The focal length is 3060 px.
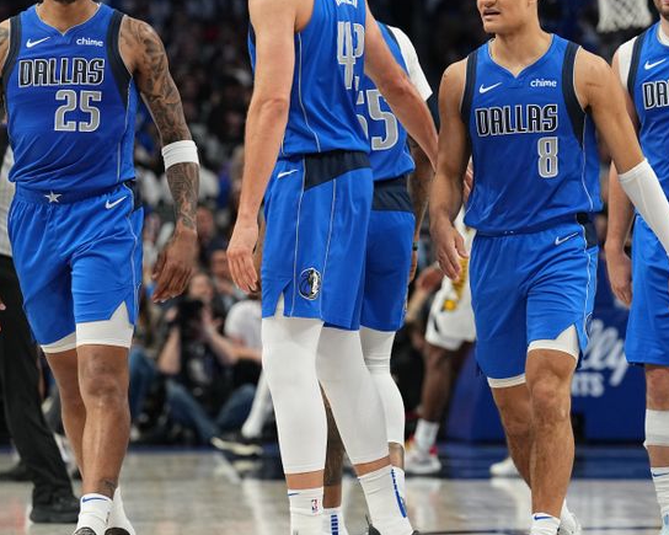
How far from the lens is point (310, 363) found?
34.8 ft

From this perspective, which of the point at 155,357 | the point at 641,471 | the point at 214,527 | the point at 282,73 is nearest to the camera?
the point at 282,73

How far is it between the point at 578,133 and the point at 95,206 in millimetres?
1838

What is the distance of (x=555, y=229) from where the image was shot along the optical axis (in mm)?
11350

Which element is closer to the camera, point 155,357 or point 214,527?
point 214,527

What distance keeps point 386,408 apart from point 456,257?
128cm

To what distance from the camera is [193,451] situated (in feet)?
81.6

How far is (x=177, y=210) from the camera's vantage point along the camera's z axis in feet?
38.8

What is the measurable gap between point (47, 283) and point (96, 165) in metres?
0.49

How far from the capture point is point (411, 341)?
2701cm

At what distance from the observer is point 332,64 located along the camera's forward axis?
10.9m

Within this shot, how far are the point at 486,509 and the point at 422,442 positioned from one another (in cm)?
449

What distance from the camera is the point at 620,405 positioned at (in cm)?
2501

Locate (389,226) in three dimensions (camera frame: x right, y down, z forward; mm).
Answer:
(214, -159, 11958)

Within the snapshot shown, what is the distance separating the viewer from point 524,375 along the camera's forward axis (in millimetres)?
11516

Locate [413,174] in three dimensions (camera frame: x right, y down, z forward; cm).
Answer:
(35, -41, 1334)

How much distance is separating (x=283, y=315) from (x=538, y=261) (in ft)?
3.85

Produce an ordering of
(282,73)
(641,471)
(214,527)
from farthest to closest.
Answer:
(641,471) → (214,527) → (282,73)

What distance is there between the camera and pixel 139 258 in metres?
11.8

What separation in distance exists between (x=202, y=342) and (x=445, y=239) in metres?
14.3

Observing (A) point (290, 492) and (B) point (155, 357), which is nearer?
(A) point (290, 492)

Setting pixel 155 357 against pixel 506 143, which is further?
pixel 155 357

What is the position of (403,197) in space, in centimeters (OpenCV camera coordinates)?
(28, -29, 1243)
